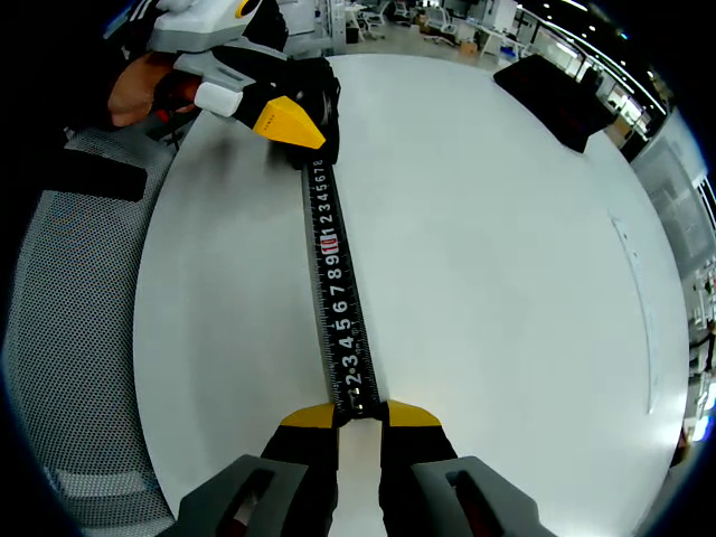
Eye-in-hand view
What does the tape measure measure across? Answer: Approx. 24 millimeters
